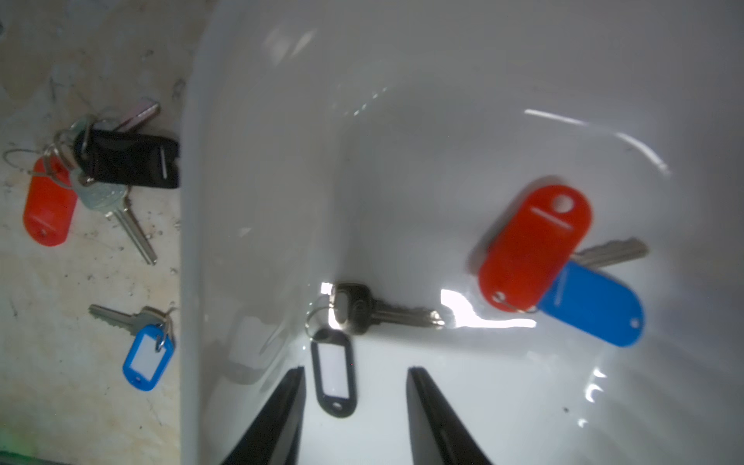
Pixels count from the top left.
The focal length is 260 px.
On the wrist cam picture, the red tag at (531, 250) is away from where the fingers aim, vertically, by 4 centimetres up.
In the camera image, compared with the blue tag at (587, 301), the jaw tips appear lower.
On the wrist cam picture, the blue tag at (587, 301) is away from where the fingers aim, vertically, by 2 centimetres up.
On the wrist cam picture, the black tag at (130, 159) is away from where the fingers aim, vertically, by 6 centimetres up.
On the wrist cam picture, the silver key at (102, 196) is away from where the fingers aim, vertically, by 5 centimetres up.
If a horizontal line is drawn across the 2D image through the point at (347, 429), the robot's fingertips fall above it.
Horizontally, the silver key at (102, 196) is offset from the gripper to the left.
